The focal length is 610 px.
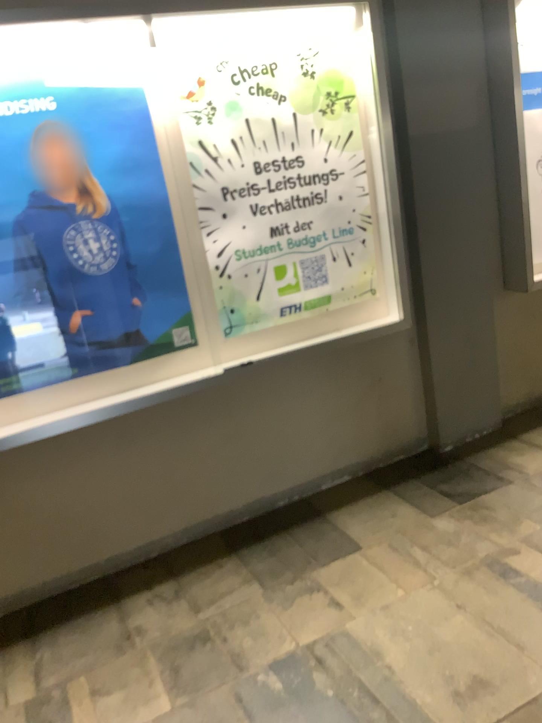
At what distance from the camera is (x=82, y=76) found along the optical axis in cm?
225

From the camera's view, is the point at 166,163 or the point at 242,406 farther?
the point at 242,406

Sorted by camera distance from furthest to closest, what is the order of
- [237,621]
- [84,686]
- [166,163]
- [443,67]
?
[443,67] → [166,163] → [237,621] → [84,686]

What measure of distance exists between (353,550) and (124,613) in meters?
0.95

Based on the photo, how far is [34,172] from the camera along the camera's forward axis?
2250 mm

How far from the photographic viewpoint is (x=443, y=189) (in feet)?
9.86

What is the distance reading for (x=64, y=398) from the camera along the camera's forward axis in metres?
2.43

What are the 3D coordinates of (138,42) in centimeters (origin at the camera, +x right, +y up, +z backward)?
(-49, 115, -225)

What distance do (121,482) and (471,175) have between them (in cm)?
226

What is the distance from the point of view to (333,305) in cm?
289

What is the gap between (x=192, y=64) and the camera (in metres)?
2.41

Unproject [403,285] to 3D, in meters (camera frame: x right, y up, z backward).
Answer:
(0.66, 0.34, -3.01)

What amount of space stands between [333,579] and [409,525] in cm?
47

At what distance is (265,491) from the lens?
296 centimetres

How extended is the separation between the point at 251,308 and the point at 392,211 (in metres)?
0.83

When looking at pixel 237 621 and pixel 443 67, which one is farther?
pixel 443 67

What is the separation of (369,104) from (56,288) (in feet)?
5.22

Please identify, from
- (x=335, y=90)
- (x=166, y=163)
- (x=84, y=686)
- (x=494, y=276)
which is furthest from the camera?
(x=494, y=276)

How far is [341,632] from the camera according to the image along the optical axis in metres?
2.08

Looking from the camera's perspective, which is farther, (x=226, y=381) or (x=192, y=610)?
(x=226, y=381)

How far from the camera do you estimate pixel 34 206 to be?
227 centimetres

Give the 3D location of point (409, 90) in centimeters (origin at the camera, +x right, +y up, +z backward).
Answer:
(65, 122, -282)

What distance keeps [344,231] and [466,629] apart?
1.73 metres
